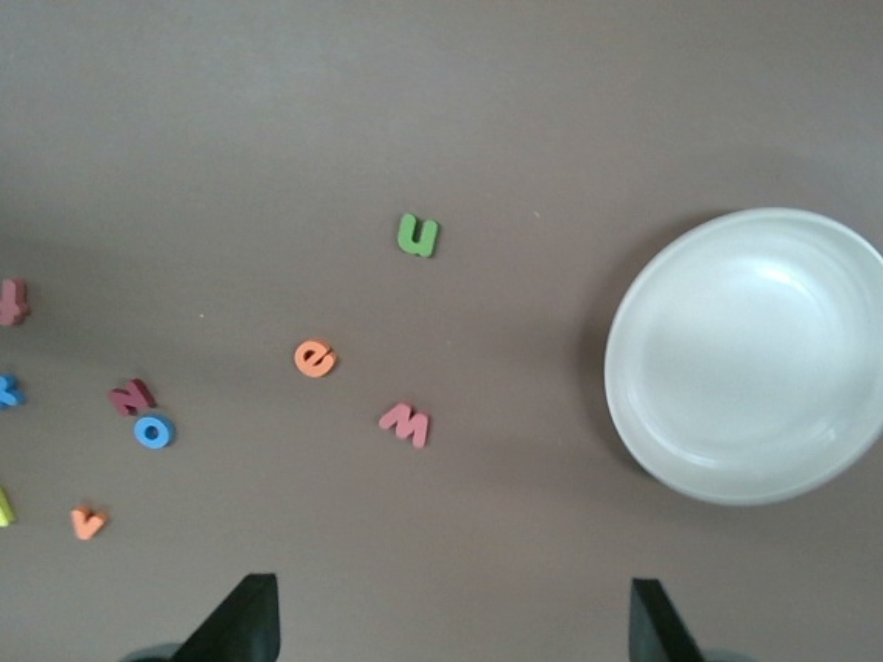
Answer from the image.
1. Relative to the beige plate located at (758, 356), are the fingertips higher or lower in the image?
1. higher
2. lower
2. lower
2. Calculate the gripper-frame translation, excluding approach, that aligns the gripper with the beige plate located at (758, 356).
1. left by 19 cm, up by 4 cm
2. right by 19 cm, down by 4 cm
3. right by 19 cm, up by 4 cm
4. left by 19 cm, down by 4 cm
3. right by 19 cm, up by 4 cm
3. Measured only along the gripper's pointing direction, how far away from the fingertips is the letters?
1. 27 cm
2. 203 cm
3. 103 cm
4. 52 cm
1. 27 cm
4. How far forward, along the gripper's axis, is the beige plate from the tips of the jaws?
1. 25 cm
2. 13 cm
1. 25 cm
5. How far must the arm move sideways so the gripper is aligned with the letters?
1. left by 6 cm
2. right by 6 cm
1. left by 6 cm
